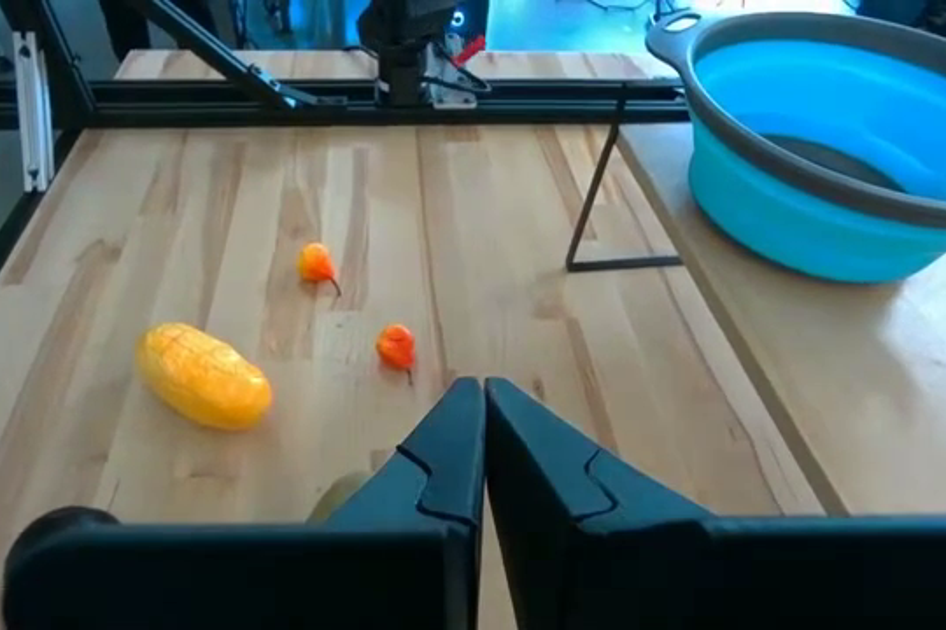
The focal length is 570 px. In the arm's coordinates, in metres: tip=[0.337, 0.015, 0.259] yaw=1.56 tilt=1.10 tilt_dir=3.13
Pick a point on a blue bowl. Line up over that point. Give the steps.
Blue bowl: at (847, 105)
Where the gripper would land: below the picture
Offset right in the picture ≈ 0.254 m
Offset up in the picture ≈ 0.287 m
Picture right, in the arm's axes = (cos(yaw), sin(yaw)) = (cos(1.56), sin(1.56)) = (0.011, 1.000)
Picture up, in the arm's axes = (-sin(yaw), cos(yaw)) = (-1.000, 0.011)
Move = offset right × picture right + offset up × picture up = 0.254 × (0.011, 1.000) + 0.287 × (-1.000, 0.011) = (-0.284, 0.257) m
New position = tip + move = (0.337, 0.015) + (-0.284, 0.257) = (0.053, 0.272) m
Distance to move = √((-0.284)² + 0.257²) = 0.383 m
Lined up to begin with (within 0.02 m)? 0.383 ≥ 0.02, so no
